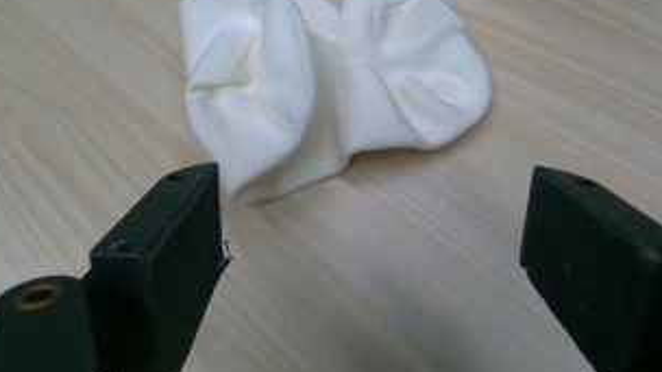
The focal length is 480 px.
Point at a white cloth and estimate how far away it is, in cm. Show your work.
Location: (375, 72)
Edge pixels: (188, 107), (467, 37)
Size in the image = √((467 − 188)² + (107 − 37)²) = 288 px
Real size ≈ 10.2 cm
Depth = focal length × real size ÷ size in the image = 480 × 10.2 ÷ 288 = 17.0 cm
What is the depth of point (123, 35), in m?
0.204
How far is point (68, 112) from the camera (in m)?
0.183
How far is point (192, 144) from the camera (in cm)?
17.1
